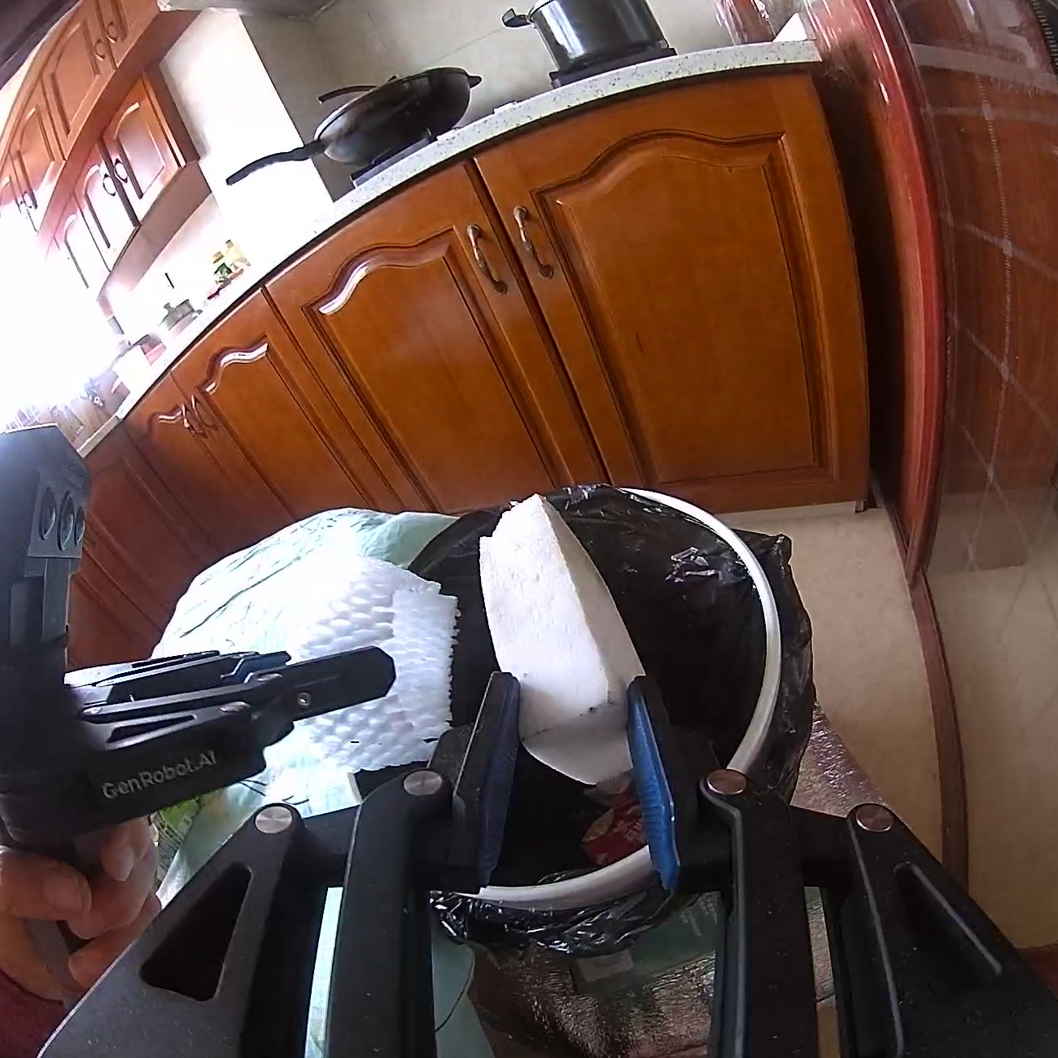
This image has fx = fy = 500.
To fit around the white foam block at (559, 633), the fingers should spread 4 cm.
